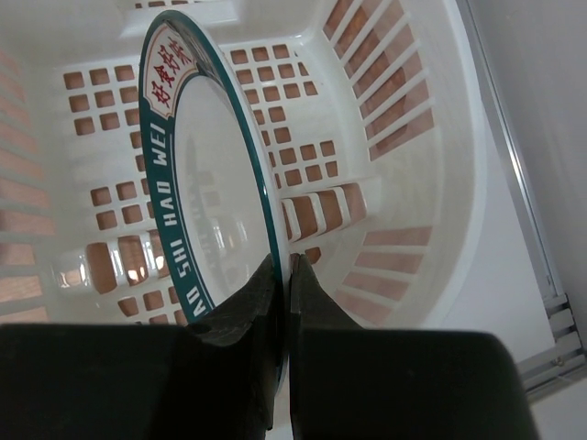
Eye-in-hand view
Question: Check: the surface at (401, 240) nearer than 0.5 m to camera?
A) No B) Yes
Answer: B)

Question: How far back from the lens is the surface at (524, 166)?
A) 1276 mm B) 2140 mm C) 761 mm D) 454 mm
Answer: D)

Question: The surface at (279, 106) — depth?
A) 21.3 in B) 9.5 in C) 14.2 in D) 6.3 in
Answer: C)

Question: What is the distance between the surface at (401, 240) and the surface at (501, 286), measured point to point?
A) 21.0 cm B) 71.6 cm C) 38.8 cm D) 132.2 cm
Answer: A)

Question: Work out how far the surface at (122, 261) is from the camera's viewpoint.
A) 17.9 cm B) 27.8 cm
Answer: B)

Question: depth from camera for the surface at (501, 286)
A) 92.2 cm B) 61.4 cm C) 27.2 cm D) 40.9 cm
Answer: D)

